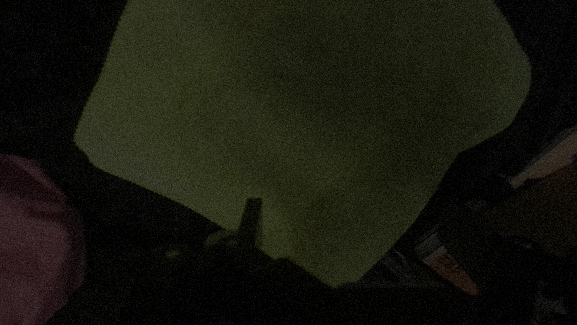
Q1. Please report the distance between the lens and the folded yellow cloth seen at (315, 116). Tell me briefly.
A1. 18.4 cm.

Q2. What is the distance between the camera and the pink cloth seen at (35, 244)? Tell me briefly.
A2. Depth: 20.8 cm.

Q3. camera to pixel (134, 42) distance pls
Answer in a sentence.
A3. That's 16.8 cm.

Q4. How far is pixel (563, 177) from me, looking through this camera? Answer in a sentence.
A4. It's roughly 62.6 cm from the lens.

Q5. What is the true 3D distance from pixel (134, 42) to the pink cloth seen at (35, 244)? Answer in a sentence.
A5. The distance is about 14.4 cm.

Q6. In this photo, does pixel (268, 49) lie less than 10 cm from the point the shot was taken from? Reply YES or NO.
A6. NO

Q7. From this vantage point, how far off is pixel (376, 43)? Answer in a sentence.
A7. That's 17.1 cm.

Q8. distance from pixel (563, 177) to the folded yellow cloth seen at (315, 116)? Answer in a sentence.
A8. That's roughly 67.1 cm.

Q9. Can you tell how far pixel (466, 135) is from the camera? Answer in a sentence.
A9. Pixel (466, 135) sits about 17.7 cm away.

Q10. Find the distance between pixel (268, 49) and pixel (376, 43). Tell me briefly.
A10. Somewhere around 5.6 cm.

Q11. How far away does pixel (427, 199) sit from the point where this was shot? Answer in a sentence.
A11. Pixel (427, 199) sits about 18.2 cm away.

